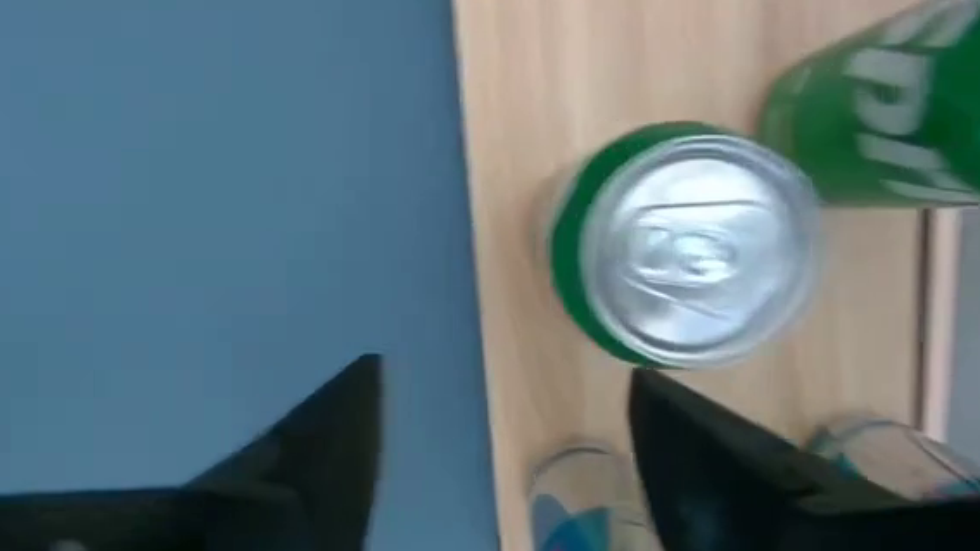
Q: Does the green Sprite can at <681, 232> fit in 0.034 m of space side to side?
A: No.
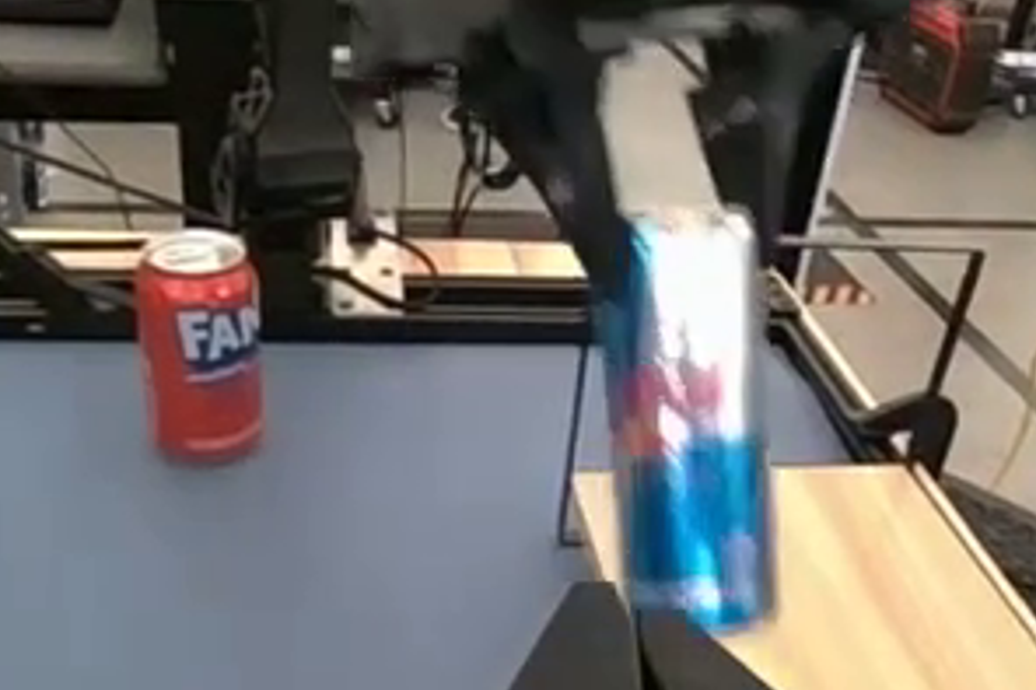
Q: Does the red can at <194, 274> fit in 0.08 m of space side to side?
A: Yes.
